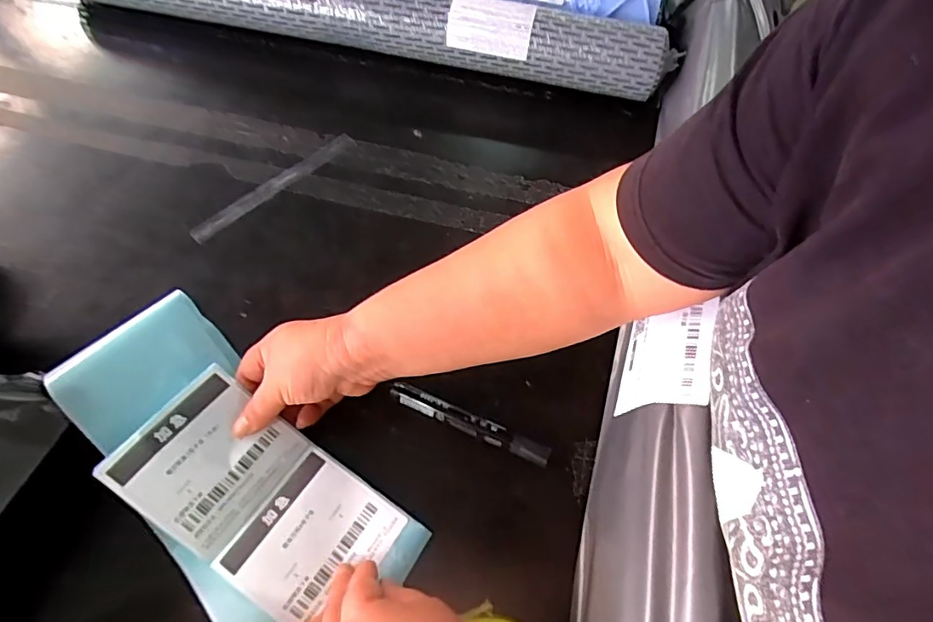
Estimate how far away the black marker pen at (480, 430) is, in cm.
42.3
